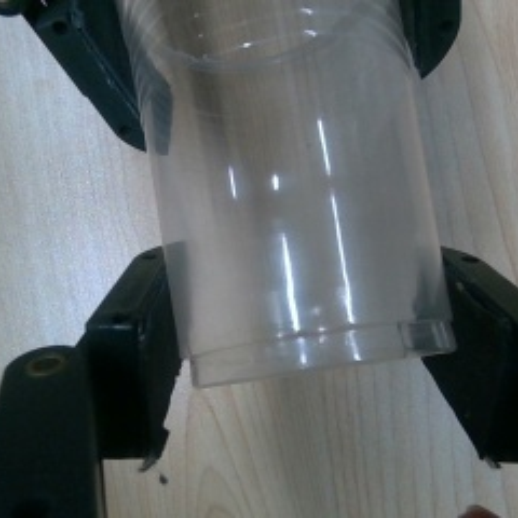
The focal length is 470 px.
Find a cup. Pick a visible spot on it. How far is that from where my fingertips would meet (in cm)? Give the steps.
Where the fingertips would meet: at (293, 286), depth ~ 11.2 cm
Cup: at (277, 80), depth ~ 7.7 cm
Ahead = object depth - fingertip depth = 7.7 - 11.2 = -3.5 cm
Right of the fingertips ~ -0.5 cm
Down from the fingertips ~ -3.6 cm
Straight-line distance = sqrt(ahead**2 + right**2 + down**2) = sqrt((-3.5)**2 + (-0.5)**2 + (-3.6)**2) = 5.0 cm
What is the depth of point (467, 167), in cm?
17.4
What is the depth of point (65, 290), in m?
0.170
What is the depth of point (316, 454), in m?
0.178
